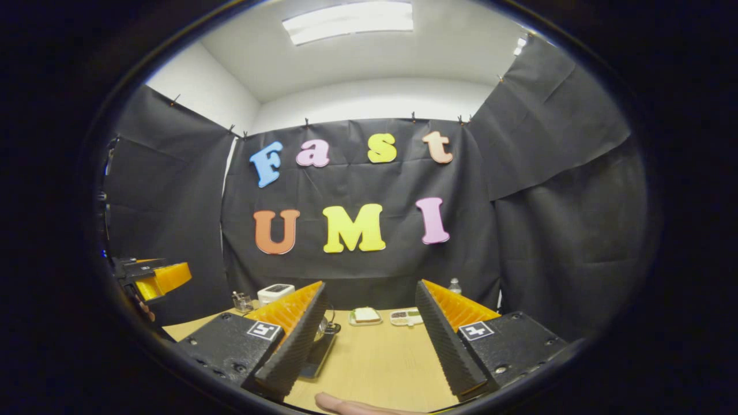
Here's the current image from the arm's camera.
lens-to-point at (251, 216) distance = 1.03 m
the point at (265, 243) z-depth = 1.00 m
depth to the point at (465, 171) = 1.10 m
